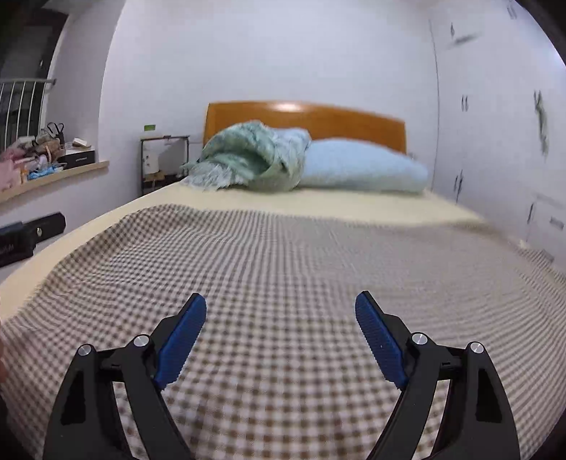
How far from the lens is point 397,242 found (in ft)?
1.651

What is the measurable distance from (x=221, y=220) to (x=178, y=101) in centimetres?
160.5

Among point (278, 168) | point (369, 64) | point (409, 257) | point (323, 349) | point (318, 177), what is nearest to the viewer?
point (323, 349)

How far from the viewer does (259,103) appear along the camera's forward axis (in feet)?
5.031

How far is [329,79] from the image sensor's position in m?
1.512

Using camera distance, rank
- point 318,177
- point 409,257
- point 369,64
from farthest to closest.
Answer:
1. point 369,64
2. point 318,177
3. point 409,257

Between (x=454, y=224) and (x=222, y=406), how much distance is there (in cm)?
86.8

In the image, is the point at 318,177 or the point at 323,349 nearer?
the point at 323,349

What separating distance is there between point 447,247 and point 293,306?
48.8 cm

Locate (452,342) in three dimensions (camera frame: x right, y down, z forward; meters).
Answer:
(0.216, 0.140, 0.192)

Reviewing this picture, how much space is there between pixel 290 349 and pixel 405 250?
0.381 metres

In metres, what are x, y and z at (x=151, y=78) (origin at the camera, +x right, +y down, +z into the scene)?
(-1.116, -1.306, 1.316)

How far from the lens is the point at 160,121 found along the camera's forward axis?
5.025ft

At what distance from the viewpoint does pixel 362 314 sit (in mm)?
103

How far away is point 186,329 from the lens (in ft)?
0.277

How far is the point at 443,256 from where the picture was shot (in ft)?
1.426

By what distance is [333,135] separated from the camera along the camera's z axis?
1615 mm

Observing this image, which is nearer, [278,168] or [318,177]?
[278,168]

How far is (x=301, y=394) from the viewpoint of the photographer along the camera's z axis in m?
0.150

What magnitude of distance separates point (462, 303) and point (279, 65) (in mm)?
1920

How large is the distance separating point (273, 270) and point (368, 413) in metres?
0.250

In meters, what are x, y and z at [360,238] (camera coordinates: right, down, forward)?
(0.185, 0.019, 0.508)

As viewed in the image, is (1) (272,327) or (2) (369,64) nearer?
(1) (272,327)
